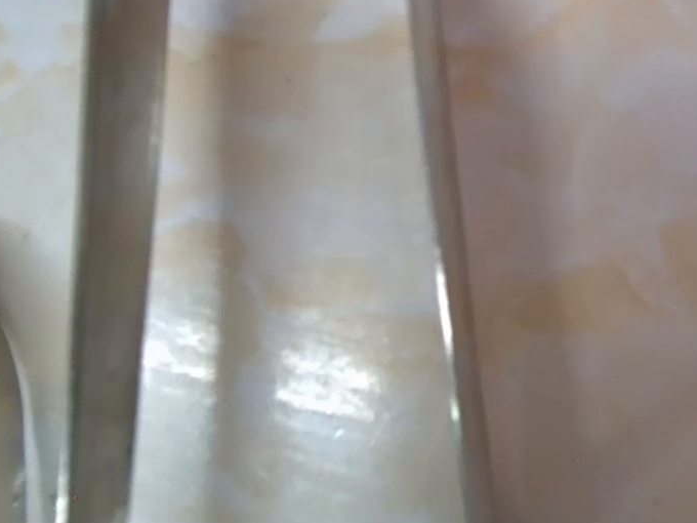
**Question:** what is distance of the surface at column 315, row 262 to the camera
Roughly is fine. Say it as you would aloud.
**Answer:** nine centimetres

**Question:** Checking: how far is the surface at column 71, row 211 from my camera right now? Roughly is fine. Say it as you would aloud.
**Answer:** ten centimetres

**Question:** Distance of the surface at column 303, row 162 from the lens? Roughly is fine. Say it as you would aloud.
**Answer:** nine centimetres

